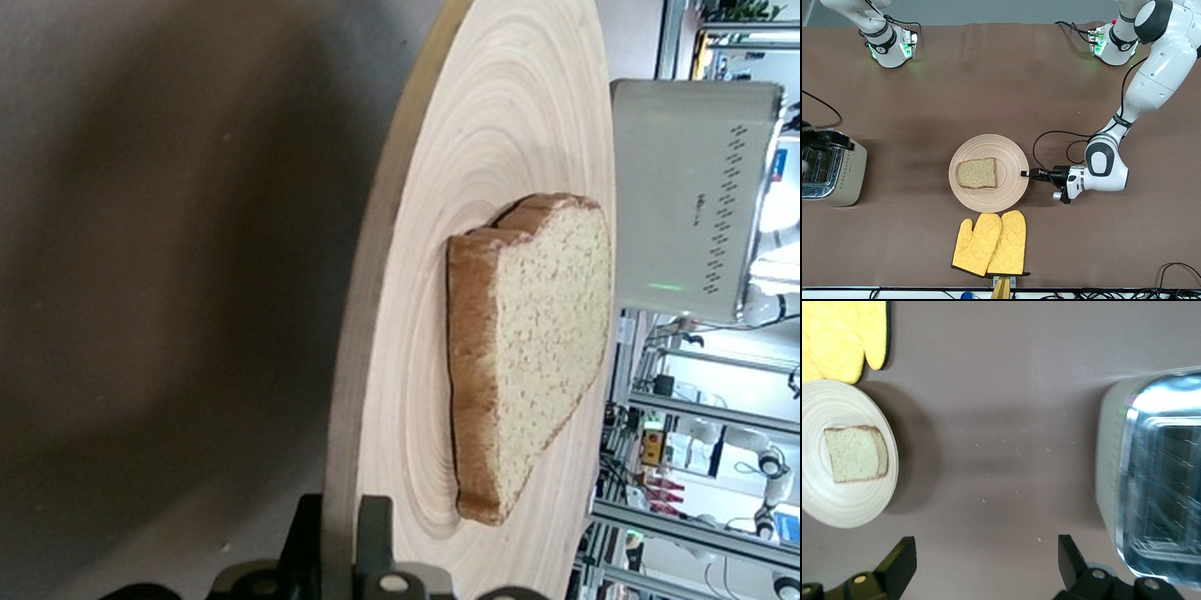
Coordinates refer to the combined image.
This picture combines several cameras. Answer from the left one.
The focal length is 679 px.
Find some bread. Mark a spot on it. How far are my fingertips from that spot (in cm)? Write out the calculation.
Where the fingertips would meet: pixel (343, 561), depth ≈ 16.4 cm
Bread: pixel (530, 351), depth ≈ 22.6 cm
Forward = object depth - fingertip depth = 22.6 - 16.4 = 6.2 cm
Right of the fingertips ≈ 5.8 cm
Down from the fingertips ≈ -4.6 cm
Total distance = √(forward² + right² + down²) = √(6.2² + 5.8² + (-4.6)²) = 9.7 cm
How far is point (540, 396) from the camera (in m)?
0.243
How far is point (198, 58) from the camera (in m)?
0.172
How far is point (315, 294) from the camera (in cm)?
24.3
